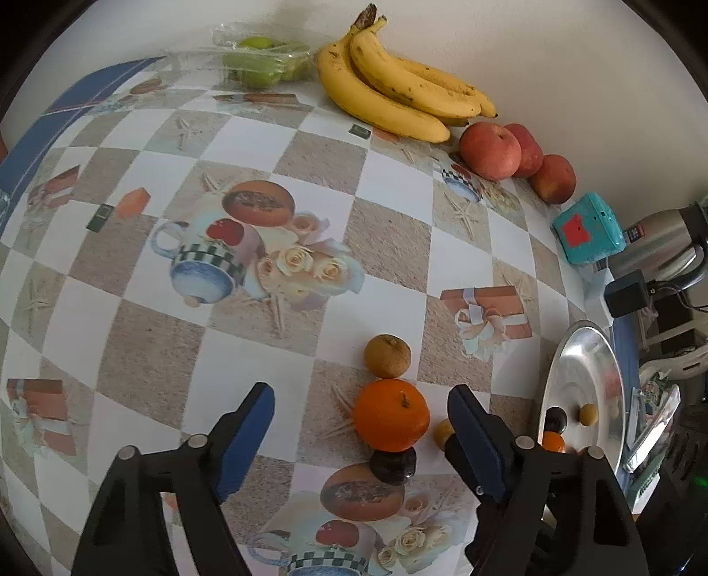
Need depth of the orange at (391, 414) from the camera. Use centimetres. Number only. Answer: 12.4
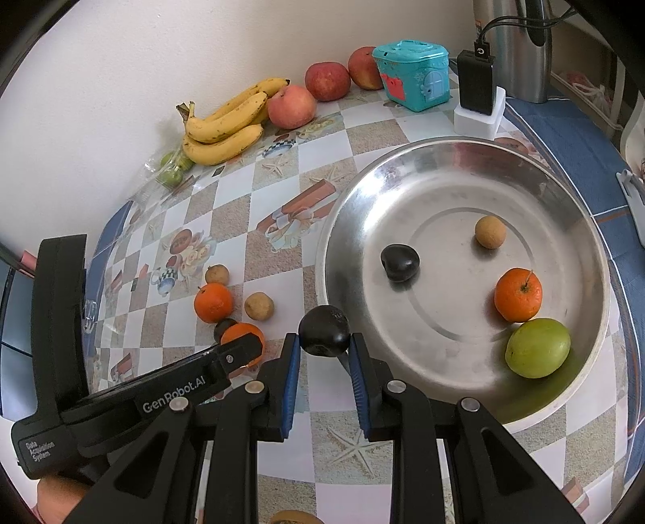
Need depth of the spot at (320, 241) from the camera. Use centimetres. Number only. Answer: 18.5
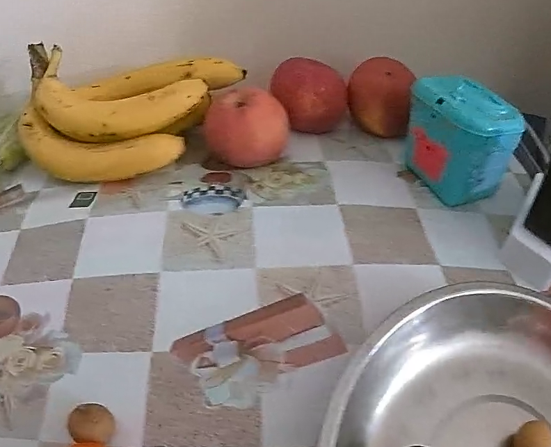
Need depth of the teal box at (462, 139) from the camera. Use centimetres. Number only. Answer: 30.1
